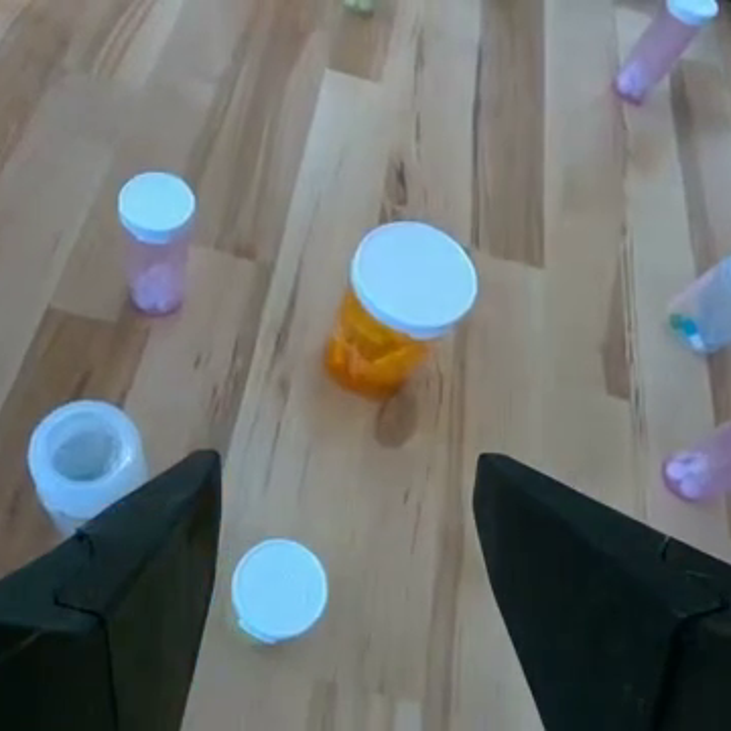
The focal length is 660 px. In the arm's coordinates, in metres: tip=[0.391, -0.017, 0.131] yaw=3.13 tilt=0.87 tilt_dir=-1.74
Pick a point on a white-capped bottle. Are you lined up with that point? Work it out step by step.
White-capped bottle: at (279, 589)
Where the gripper would land if lowered straight down: (285, 582)
Offset right in the picture ≈ -0.002 m
Offset up in the picture ≈ -0.002 m
Picture right, in the arm's axes = (cos(yaw), sin(yaw)) = (cos(3.13), sin(3.13)) = (-1.000, 0.012)
Picture up, in the arm's axes = (-sin(yaw), cos(yaw)) = (-0.012, -1.000)
Move = offset right × picture right + offset up × picture up = -0.002 × (-1.000, 0.012) + (-0.002) × (-0.012, -1.000) = (0.002, 0.002) m
New position = tip + move = (0.391, -0.017) + (0.002, 0.002) = (0.393, -0.015) m
Length of the move = √(0.002² + 0.002²) = 0.003 m
Lined up (within 0.02 m)? 0.003 < 0.02, so yes
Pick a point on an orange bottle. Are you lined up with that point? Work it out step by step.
Orange bottle: at (403, 305)
Where the gripper would land if lowered straight down: (285, 582)
Offset right in the picture ≈ 0.038 m
Offset up in the picture ≈ 0.092 m
Picture right, in the arm's axes = (cos(yaw), sin(yaw)) = (cos(3.13), sin(3.13)) = (-1.000, 0.012)
Picture up, in the arm's axes = (-sin(yaw), cos(yaw)) = (-0.012, -1.000)
Move = offset right × picture right + offset up × picture up = 0.038 × (-1.000, 0.012) + 0.092 × (-0.012, -1.000) = (-0.039, -0.092) m
New position = tip + move = (0.391, -0.017) + (-0.039, -0.092) = (0.352, -0.109) m
Length of the move = √((-0.039)² + (-0.092)²) = 0.100 m
Lined up (within 0.02 m)? 0.100 ≥ 0.02, so no
